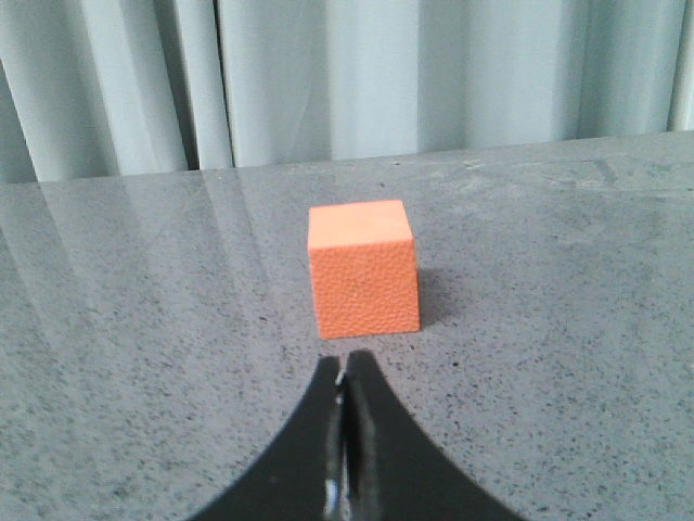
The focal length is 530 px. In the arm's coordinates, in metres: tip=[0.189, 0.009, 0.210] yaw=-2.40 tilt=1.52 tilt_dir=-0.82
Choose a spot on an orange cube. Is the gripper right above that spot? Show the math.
Orange cube: at (363, 268)
Spot straight below the gripper: below the image
Offset right in the image ≈ 0.001 m
Offset up in the image ≈ 0.173 m
Image right, in the arm's axes = (cos(yaw), sin(yaw)) = (cos(-2.40), sin(-2.40)) = (-0.737, -0.675)
Image up, in the arm's axes = (-sin(yaw), cos(yaw)) = (0.675, -0.737)
Move = offset right × image right + offset up × image up = 0.001 × (-0.737, -0.675) + 0.173 × (0.675, -0.737) = (0.116, -0.128) m
New position = tip + move = (0.189, 0.009) + (0.116, -0.128) = (0.305, -0.119) m
Distance to move = √(0.116² + (-0.128)²) = 0.173 m
Lined up (within 0.02 m)? 0.173 ≥ 0.02, so no
